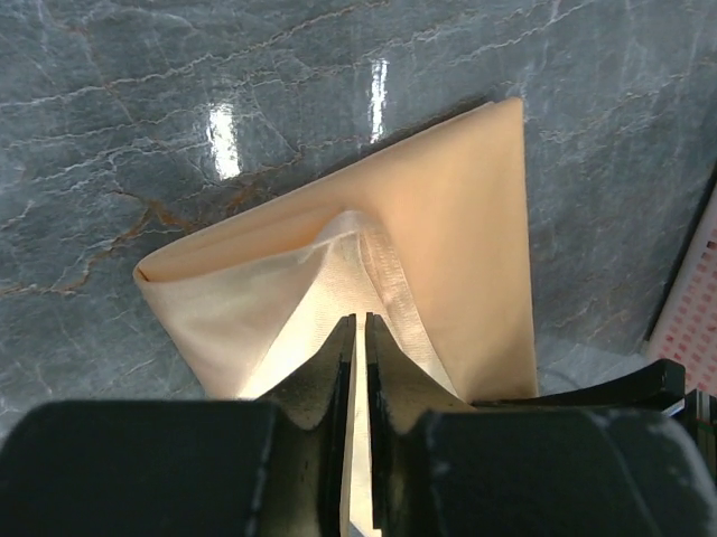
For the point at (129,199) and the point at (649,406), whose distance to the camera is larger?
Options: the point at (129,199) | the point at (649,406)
the point at (649,406)
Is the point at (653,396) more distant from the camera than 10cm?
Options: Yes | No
Yes
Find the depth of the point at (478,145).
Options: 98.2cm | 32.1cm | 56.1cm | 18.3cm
18.3cm
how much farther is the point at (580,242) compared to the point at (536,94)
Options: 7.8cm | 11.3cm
7.8cm
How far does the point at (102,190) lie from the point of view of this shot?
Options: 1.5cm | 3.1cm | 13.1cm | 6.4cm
13.1cm
